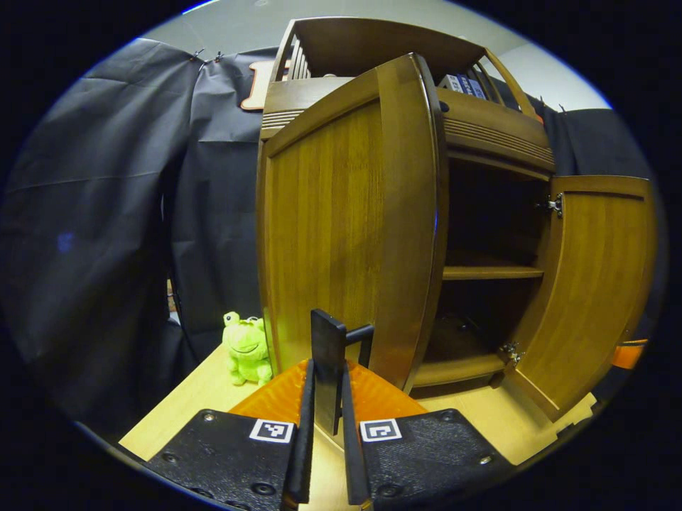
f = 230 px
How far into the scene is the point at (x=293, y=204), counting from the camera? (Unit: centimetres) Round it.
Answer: I'd say 25 centimetres.
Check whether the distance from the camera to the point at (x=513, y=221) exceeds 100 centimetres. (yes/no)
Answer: no
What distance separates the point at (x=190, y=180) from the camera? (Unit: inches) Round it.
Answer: Roughly 22 inches.
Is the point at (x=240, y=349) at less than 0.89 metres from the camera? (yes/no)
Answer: yes
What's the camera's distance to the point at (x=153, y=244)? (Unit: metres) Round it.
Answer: Estimated at 0.46 metres.
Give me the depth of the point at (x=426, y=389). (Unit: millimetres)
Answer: Roughly 456 millimetres from the viewpoint.
